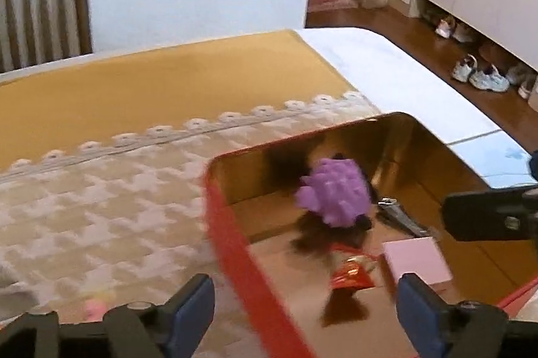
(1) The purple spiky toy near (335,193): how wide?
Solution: About 4.4 centimeters.
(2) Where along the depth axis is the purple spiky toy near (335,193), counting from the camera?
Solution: About 31.0 centimeters.
